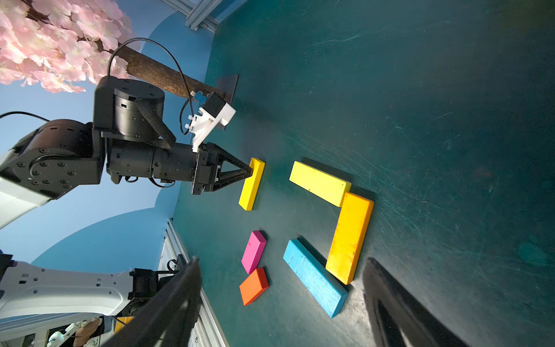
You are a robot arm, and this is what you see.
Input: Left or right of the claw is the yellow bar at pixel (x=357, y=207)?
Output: right
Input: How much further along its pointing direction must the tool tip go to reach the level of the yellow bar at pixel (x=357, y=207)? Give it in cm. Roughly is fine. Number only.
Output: 11
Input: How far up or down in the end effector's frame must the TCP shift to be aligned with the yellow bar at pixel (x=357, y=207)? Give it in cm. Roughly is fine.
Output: down by 4
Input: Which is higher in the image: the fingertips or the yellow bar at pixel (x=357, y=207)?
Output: the yellow bar at pixel (x=357, y=207)
